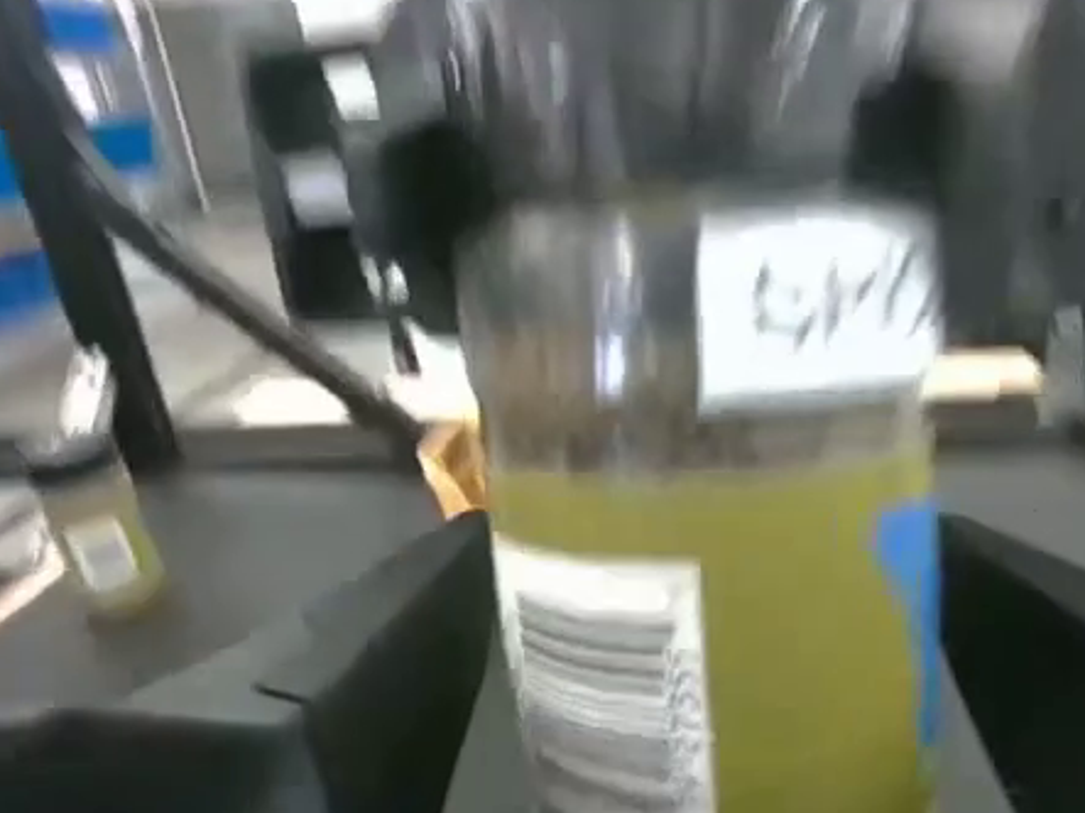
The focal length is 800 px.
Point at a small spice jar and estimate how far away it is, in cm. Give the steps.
Location: (79, 468)
Edges: (65, 437), (129, 612)
Span in pixels = √((129 - 65)² + (612 - 437)²) = 186 px
Actual span ≈ 10.7 cm
Depth = focal length × actual span / span in pixels = 800 × 10.7 / 186 = 46.0 cm
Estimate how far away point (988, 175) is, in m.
0.065
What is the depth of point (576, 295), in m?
0.061
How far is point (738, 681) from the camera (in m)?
0.066
